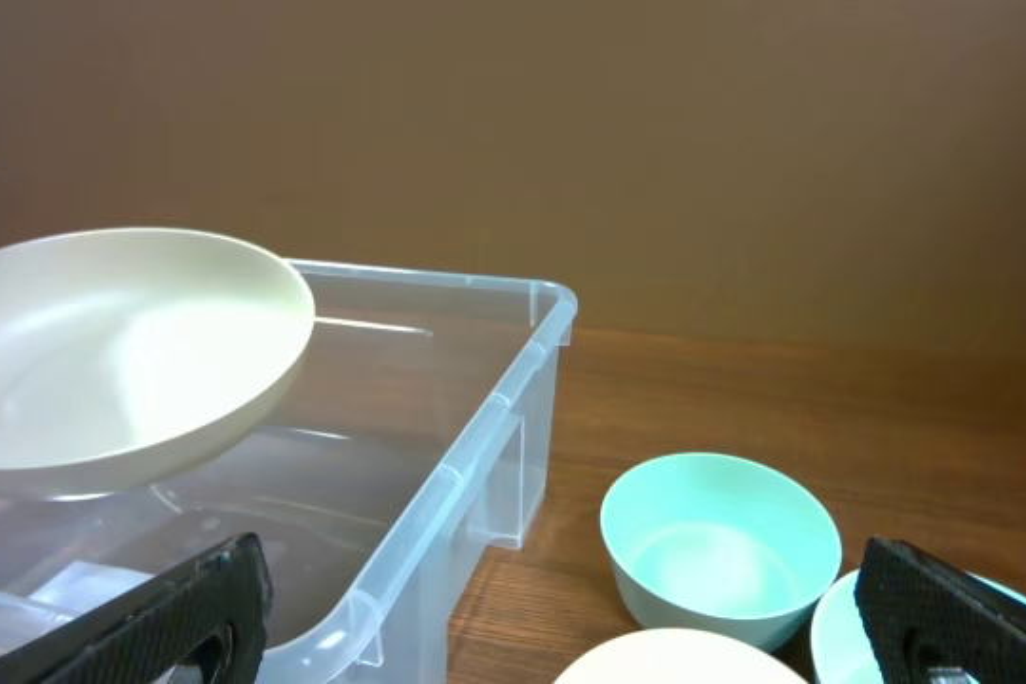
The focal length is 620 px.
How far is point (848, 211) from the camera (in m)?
0.56
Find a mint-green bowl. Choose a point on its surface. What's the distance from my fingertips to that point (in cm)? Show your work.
Where the fingertips would meet: at (578, 566), depth ≈ 9.5 cm
Mint-green bowl: at (719, 531), depth ≈ 36.4 cm
Forward = object depth - fingertip depth = 36.4 - 9.5 = 26.9 cm
Right of the fingertips ≈ 8.3 cm
Down from the fingertips ≈ 7.8 cm
Distance = √(forward² + right² + down²) = √(26.9² + 8.3² + 7.8²) = 29.2 cm
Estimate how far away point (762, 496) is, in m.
0.35
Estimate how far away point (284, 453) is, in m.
0.43
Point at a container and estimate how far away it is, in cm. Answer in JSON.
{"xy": [384, 481], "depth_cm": 40.9}
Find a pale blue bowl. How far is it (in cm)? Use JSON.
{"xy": [836, 639], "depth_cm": 27.1}
